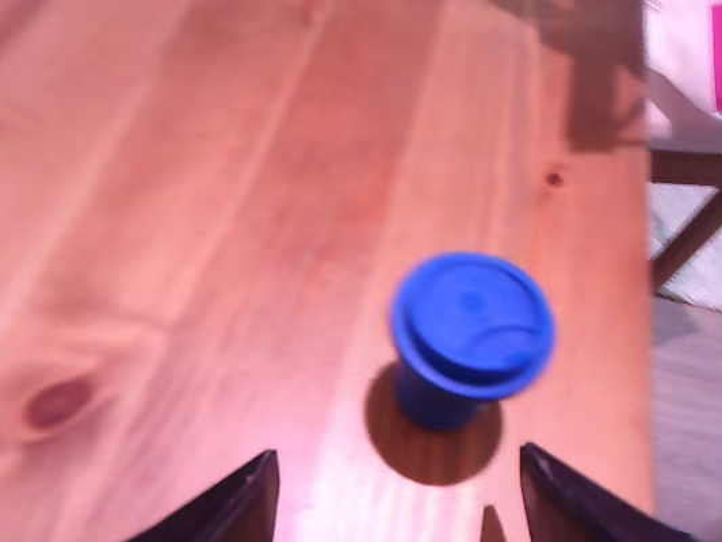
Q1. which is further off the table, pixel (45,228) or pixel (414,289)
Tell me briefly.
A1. Pixel (414,289) is higher.

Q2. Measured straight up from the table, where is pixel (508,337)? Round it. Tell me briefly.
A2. It's 4 cm up.

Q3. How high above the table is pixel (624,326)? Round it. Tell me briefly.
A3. Its height is 0 cm.

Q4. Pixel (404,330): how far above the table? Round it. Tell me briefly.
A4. It's 4 cm up.

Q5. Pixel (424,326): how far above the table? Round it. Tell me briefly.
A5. Its height is 4 cm.

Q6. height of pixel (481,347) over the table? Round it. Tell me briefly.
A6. Its height is 4 cm.

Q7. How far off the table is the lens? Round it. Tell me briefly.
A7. It's 15 cm up.

